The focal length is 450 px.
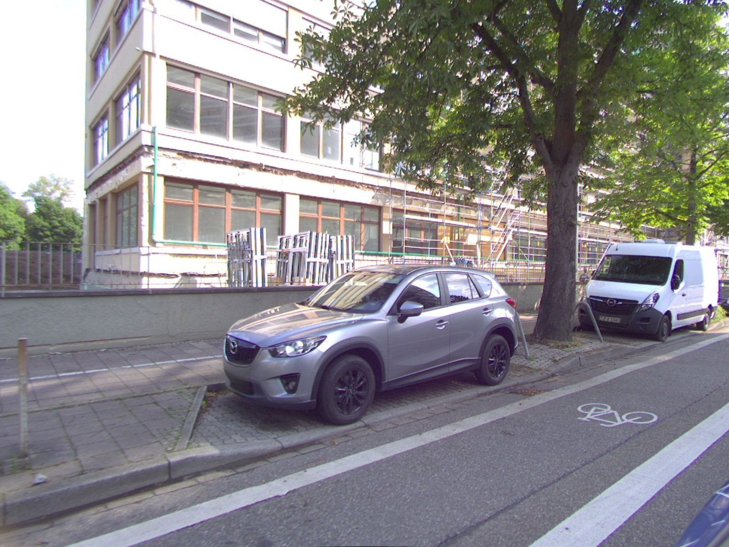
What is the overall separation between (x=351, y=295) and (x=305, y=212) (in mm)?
20396

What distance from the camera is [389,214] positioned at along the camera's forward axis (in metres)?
24.0

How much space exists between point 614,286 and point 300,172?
13815 mm

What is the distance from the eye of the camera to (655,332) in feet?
35.6

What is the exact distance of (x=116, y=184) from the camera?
18.8 m

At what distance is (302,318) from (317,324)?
10.4 inches

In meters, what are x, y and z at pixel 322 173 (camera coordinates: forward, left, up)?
(21.14, 1.97, 4.49)

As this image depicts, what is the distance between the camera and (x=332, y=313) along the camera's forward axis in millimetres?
4904

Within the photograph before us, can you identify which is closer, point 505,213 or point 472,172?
point 472,172

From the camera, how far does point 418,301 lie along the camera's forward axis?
6045 millimetres

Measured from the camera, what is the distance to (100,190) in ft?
67.0

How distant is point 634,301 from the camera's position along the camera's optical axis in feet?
35.4

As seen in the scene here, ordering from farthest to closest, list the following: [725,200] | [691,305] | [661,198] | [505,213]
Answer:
[505,213] → [725,200] → [661,198] → [691,305]

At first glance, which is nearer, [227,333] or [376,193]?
[227,333]

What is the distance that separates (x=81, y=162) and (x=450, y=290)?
25.7 metres

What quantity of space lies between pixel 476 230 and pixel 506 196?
2.94 m

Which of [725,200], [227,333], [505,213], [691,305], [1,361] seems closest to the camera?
[227,333]

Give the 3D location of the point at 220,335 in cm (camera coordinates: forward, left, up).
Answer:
(457, 145, -60)

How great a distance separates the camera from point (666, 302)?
10779 millimetres

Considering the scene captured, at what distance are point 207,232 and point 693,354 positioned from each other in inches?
842

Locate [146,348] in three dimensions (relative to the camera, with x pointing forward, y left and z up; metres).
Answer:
(7.69, 3.69, -1.22)

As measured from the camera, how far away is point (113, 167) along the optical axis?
63.5ft

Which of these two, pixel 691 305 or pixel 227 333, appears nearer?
pixel 227 333
